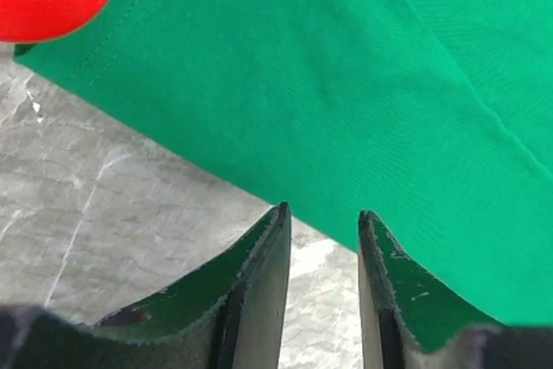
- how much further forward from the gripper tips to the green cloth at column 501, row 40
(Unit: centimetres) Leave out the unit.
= 16
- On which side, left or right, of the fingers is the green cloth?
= right
